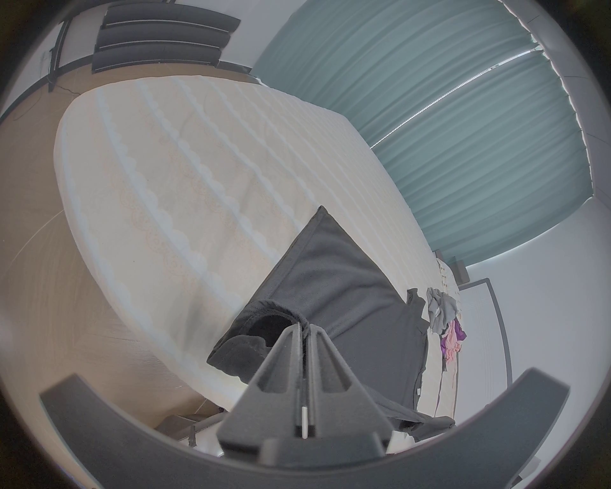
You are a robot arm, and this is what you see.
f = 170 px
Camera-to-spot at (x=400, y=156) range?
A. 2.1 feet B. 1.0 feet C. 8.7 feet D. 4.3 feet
D. 4.3 feet
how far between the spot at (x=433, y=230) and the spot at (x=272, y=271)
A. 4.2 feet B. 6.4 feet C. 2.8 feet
B. 6.4 feet
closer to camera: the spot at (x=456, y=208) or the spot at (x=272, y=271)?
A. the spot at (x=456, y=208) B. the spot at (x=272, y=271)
B. the spot at (x=272, y=271)
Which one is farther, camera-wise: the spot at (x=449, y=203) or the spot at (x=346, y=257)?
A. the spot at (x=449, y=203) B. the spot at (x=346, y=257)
A. the spot at (x=449, y=203)
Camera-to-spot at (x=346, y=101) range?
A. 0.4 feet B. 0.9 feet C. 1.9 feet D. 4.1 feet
D. 4.1 feet
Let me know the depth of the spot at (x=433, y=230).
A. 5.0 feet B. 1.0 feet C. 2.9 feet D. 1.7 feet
A. 5.0 feet
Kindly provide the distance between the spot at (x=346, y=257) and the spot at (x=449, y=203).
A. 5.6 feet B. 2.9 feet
A. 5.6 feet
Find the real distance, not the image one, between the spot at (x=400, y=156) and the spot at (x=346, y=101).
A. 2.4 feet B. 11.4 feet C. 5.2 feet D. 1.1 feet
A. 2.4 feet
